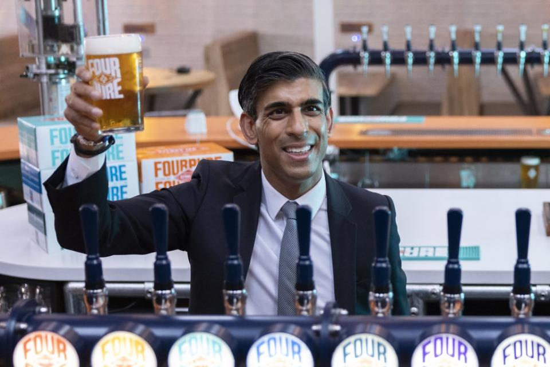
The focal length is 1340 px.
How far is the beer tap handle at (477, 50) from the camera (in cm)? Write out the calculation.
Edge pixels: (476, 24), (476, 75)
Real size ~ 21.7 cm
Size in pixels = 75 - 24 = 51 px
Depth = focal length * real size / size in pixels = 1340 * 21.7 / 51 = 570.2 cm
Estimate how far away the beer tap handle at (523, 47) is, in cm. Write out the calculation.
Edge pixels: (522, 24), (521, 75)
Real size ~ 21.4 cm
Size in pixels = sqrt((522 - 521)**2 + (75 - 24)**2) = 51 px
Depth = focal length * real size / size in pixels = 1340 * 21.4 / 51 = 562.3 cm
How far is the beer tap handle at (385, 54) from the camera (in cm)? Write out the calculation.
Edge pixels: (382, 26), (388, 76)
Real size ~ 22.1 cm
Size in pixels = sqrt((388 - 382)**2 + (76 - 26)**2) = 50 px
Depth = focal length * real size / size in pixels = 1340 * 22.1 / 50 = 592.3 cm
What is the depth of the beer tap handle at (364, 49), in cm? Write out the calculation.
Edge pixels: (364, 25), (364, 73)
Real size ~ 21.6 cm
Size in pixels = 73 - 25 = 48 px
Depth = focal length * real size / size in pixels = 1340 * 21.6 / 48 = 603.0 cm
